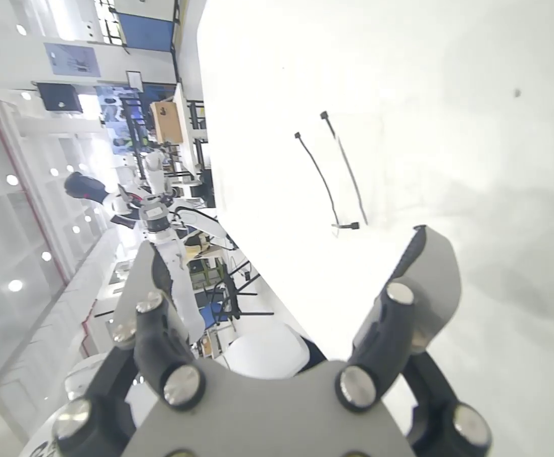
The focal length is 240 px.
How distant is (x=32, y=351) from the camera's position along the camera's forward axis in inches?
143.24

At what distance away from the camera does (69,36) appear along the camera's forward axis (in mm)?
3980

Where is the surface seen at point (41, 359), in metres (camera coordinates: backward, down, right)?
(-3.732, 2.184, -3.913)

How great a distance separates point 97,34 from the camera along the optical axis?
4075 mm

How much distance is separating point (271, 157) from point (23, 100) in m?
6.53

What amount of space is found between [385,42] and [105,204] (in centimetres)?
201.8

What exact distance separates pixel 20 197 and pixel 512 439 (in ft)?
21.95

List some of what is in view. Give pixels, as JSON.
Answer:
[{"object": "zip ties", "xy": [323, 181]}]

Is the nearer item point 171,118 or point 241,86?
point 241,86

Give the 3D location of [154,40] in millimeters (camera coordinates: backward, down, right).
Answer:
(-3927, -3246, -2091)

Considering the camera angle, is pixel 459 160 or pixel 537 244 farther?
pixel 459 160

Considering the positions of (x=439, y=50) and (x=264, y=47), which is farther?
(x=264, y=47)

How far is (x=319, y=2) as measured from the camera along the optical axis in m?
0.21

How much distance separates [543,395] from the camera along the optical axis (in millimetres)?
122

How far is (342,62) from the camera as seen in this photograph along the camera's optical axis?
198mm

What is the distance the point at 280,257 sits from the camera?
398mm

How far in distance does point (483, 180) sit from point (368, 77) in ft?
0.37

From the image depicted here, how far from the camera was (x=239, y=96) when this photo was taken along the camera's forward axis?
43.3 centimetres
